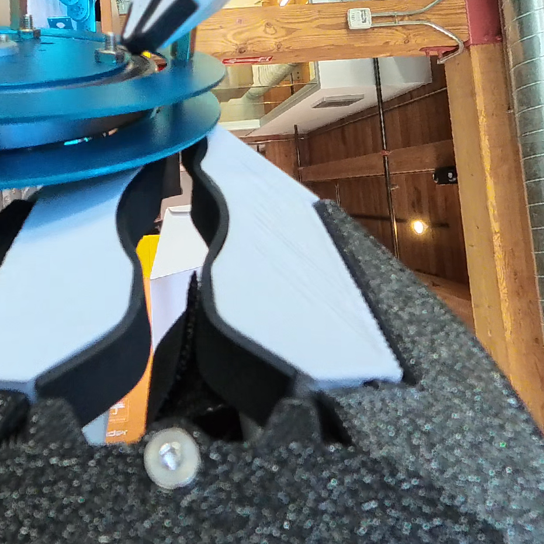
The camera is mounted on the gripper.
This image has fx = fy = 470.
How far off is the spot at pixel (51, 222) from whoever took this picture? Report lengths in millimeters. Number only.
83
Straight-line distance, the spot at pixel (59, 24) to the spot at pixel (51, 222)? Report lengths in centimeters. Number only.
40.6
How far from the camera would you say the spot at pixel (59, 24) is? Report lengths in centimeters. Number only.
38.2
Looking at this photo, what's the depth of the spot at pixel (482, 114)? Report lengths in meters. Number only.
2.969
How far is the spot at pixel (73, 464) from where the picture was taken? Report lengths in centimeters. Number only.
5.4
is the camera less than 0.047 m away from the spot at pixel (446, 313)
No.
